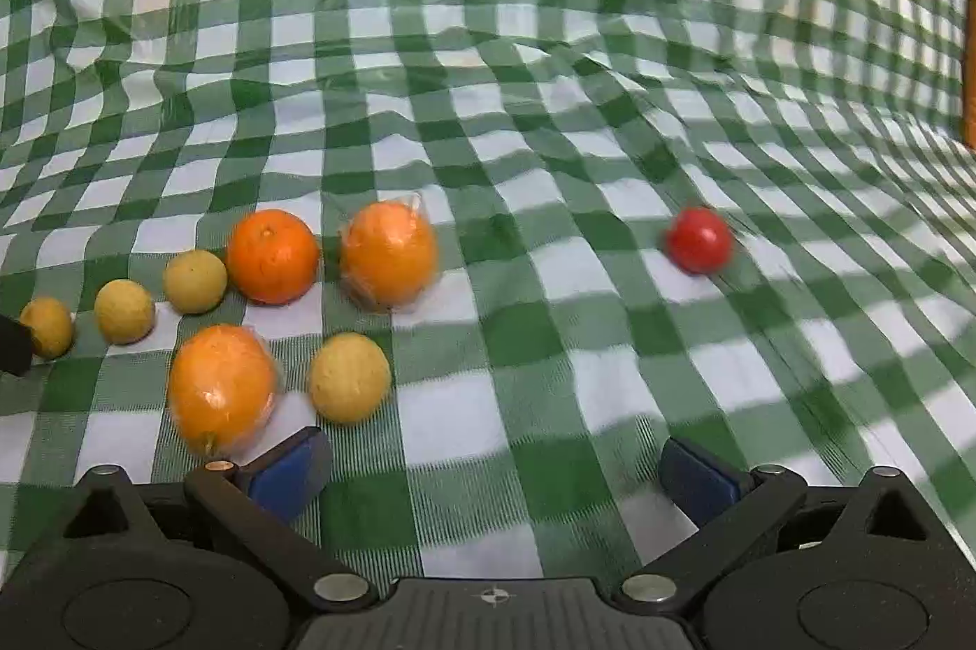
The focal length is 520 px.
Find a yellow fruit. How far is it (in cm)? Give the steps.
Pixel: (351, 376)
Edges: (320, 415), (375, 344)
Size in pixels = sqrt((375 - 320)^2 + (415 - 344)^2) = 90 px
True size ≈ 2.8 cm
Distance from the camera = focal length * true size / size in pixels = 520 * 2.8 / 90 = 16.2 cm
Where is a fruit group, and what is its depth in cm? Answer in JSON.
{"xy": [273, 250], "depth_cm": 18.0}
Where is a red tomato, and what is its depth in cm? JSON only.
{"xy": [700, 244], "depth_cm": 22.0}
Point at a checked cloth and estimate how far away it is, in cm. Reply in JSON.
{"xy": [568, 45], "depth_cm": 38.6}
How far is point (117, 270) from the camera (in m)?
0.188
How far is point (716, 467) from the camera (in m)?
0.103
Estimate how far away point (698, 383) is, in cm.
17.9
